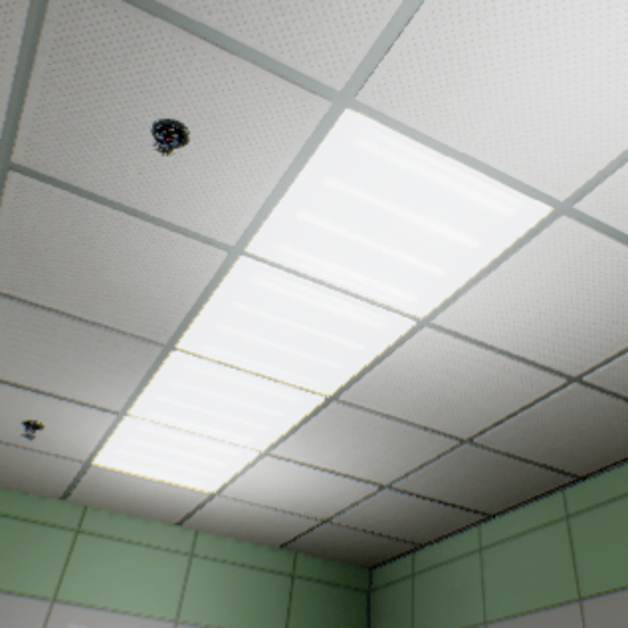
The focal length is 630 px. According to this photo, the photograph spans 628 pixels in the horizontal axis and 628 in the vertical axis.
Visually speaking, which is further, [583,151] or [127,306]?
[127,306]

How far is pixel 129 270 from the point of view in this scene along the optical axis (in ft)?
10.2

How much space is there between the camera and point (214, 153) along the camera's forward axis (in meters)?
2.39

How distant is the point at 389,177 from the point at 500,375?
64.1 inches

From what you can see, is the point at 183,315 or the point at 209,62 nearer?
the point at 209,62

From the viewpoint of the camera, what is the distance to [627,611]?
4.11 m

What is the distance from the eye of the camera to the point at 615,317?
3003 mm

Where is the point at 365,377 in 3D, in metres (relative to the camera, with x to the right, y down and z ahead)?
(0.30, 0.33, 3.73)

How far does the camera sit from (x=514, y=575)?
200 inches

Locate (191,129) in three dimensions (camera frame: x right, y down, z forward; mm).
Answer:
(-453, -692, 2307)

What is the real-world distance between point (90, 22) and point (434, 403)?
282 cm

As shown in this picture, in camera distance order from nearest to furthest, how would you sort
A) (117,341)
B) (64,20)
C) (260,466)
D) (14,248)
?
(64,20) < (14,248) < (117,341) < (260,466)

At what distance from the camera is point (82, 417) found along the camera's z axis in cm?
454

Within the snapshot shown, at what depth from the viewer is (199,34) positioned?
197cm

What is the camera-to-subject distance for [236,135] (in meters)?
2.30

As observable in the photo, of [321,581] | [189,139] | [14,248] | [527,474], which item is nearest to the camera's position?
[189,139]

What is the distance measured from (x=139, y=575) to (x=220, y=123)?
483 centimetres

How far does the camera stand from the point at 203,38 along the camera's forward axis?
197 cm

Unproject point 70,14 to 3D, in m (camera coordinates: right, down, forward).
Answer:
(-0.78, -0.96, 1.95)

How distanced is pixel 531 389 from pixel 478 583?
2424 mm

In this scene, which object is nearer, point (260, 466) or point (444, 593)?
point (260, 466)

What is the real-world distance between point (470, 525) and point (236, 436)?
7.69 feet

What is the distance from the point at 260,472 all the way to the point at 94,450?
121 cm
